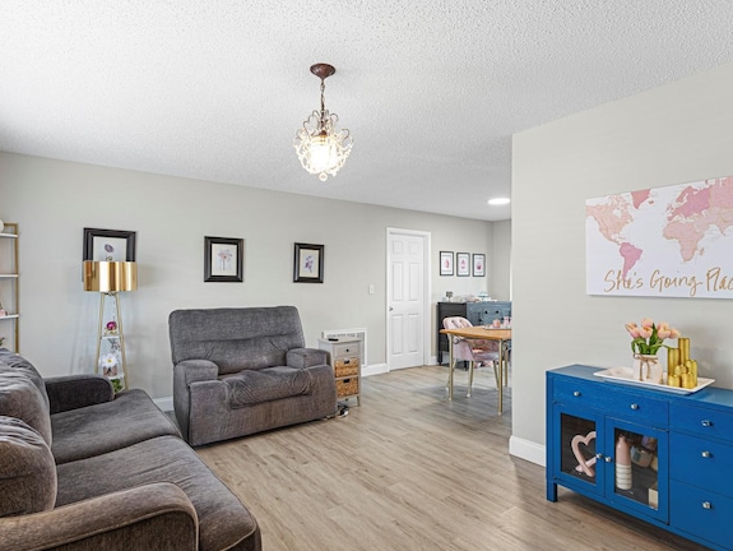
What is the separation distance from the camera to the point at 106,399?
298 cm

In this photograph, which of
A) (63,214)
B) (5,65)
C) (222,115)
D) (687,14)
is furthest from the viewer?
(63,214)

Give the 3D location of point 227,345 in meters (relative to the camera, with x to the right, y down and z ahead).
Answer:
(-1.35, 0.68, 4.06)

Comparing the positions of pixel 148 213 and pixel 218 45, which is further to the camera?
pixel 148 213

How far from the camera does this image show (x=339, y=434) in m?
3.56

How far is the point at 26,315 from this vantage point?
3.61m

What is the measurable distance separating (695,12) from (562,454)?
225 cm

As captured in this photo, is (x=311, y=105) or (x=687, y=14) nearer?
(x=687, y=14)

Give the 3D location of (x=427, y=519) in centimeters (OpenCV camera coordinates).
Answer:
(33, 132, 224)

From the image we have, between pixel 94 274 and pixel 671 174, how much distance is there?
4.22 meters

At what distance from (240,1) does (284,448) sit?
2.92 metres

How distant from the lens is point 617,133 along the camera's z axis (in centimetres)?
257

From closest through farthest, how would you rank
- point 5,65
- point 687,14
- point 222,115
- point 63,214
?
point 687,14 → point 5,65 → point 222,115 → point 63,214

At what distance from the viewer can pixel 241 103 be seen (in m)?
2.66

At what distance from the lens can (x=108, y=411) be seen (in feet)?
8.84

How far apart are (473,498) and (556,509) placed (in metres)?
0.46

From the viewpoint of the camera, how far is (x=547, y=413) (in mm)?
2501

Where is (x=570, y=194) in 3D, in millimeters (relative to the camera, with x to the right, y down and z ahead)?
(1362, -539, 2786)

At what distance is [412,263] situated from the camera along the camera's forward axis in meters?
6.47

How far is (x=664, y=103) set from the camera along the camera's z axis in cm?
236

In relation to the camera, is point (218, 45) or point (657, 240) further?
point (657, 240)

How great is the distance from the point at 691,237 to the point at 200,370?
348cm

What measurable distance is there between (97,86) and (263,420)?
2649mm
